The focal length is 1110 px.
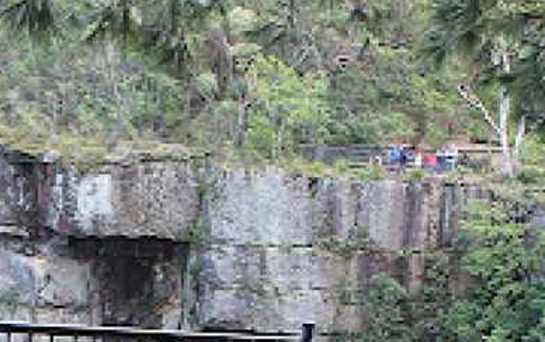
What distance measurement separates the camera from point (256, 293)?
24.3 meters

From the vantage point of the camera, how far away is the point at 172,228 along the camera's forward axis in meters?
24.7

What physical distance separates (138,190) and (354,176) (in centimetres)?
473

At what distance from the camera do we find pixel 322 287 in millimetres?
24144

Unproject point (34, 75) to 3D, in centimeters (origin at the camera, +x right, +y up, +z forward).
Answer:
(-648, 261, 2992)

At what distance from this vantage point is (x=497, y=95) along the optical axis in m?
5.76

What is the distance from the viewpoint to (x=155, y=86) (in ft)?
98.6

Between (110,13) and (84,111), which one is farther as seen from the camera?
(84,111)

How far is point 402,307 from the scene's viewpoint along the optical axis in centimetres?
2415

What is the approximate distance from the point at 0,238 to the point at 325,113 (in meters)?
8.66

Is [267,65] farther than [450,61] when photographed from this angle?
Yes

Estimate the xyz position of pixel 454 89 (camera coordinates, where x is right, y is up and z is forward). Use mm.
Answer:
(4793, 2143, 30170)

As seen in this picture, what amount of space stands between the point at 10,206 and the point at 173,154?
411 cm

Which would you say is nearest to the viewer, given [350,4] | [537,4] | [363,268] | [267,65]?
[537,4]

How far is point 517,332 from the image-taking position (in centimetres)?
2319

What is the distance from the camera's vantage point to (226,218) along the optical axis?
79.8 ft

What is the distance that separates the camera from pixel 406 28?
7.61 meters

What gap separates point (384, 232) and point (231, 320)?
3845mm

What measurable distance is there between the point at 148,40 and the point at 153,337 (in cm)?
137

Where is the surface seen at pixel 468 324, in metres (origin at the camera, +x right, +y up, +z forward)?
(4.13, -3.25, 23.79)

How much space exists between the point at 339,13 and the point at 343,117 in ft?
77.8

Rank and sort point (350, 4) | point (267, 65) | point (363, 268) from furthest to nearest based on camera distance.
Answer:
point (267, 65) > point (363, 268) > point (350, 4)

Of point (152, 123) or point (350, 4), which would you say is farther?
point (152, 123)
